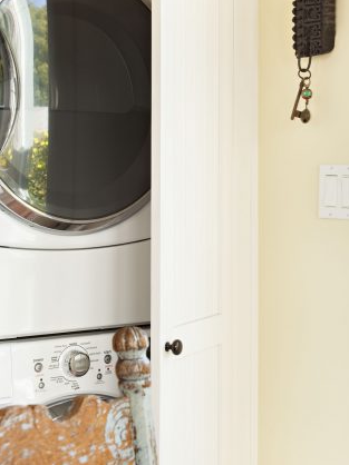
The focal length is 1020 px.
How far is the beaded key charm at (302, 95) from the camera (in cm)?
237.1
